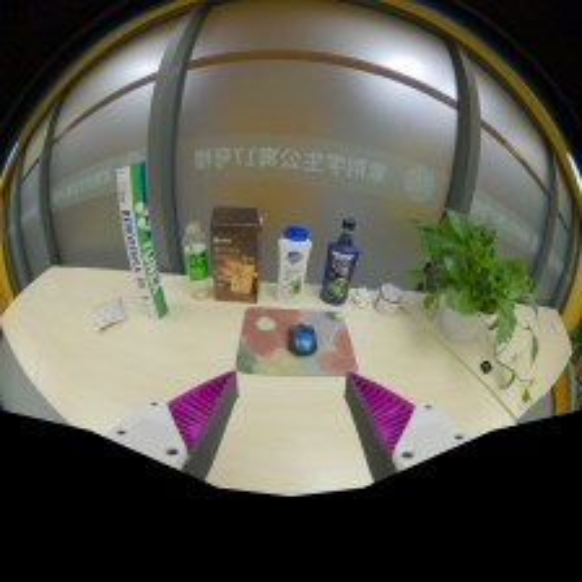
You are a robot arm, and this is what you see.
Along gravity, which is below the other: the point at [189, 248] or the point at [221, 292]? point at [221, 292]
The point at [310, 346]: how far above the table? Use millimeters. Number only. 28
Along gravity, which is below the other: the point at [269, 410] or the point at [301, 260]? point at [269, 410]
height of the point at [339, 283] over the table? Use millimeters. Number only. 79
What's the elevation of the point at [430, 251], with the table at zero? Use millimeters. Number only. 215
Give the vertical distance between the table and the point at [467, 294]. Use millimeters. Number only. 190
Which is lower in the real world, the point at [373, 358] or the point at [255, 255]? point at [373, 358]
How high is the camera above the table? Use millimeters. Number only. 385
